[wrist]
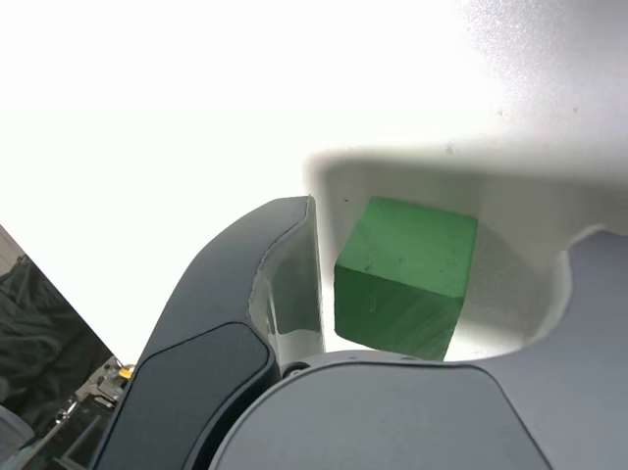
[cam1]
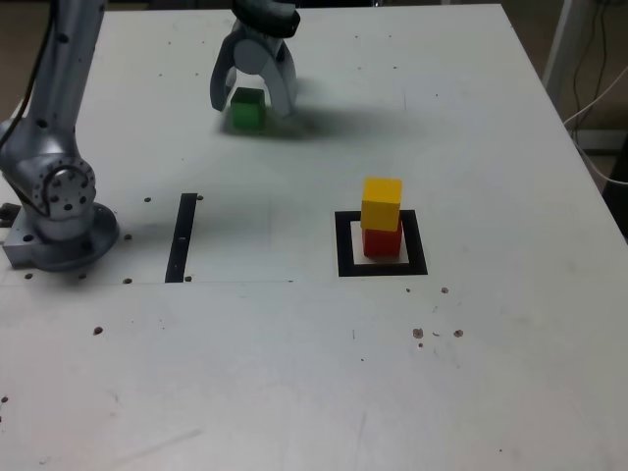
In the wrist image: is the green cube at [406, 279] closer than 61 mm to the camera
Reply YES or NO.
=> NO.
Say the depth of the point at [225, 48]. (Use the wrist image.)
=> About 135 mm.
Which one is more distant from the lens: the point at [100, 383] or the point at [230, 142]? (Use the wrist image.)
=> The point at [100, 383].
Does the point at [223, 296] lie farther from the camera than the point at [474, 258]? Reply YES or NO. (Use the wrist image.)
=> NO.
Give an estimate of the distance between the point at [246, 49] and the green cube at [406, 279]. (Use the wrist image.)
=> About 94 mm.
